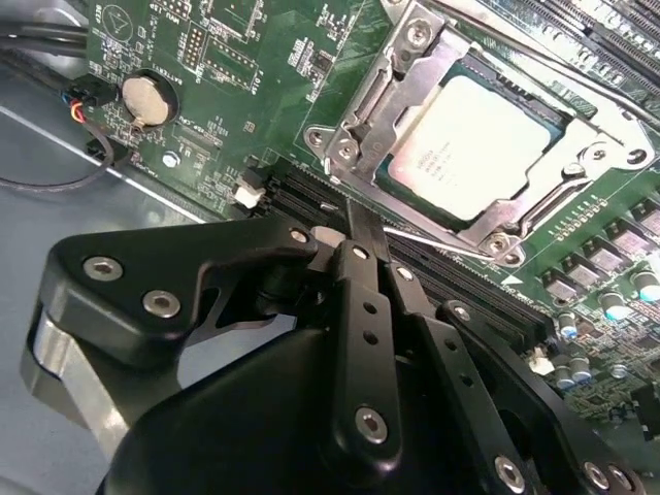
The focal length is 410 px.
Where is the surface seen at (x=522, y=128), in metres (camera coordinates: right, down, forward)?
(0.063, -0.038, 0.131)

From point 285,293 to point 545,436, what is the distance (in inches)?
2.70

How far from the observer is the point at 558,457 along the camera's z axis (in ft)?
0.269

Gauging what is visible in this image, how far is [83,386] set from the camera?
0.220 ft

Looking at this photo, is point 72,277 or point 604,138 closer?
point 72,277

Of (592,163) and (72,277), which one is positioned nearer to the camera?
(72,277)

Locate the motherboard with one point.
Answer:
[259,62]

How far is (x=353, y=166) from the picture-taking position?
15.7 cm

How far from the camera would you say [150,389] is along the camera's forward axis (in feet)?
0.218

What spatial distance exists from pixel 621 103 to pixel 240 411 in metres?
0.140

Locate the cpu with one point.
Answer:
[479,144]

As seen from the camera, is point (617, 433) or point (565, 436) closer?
point (565, 436)

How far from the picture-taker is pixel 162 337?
6.5 cm

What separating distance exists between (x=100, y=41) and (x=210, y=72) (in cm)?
4.7

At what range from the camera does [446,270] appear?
18.3 centimetres

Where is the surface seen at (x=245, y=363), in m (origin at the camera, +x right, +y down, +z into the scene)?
(-0.015, 0.021, 0.073)

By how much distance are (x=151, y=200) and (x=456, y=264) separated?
0.466ft

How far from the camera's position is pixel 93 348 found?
2.66 inches

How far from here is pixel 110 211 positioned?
0.175 meters
